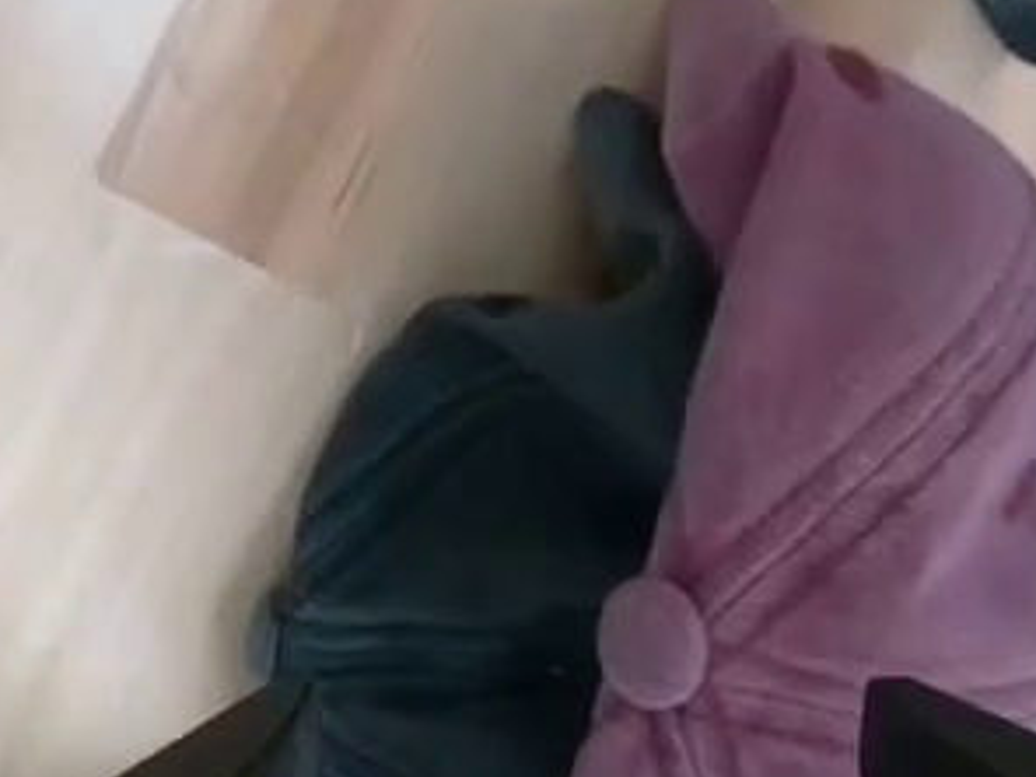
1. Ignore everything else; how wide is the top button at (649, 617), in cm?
1.4 cm
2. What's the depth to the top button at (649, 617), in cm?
14.5 cm
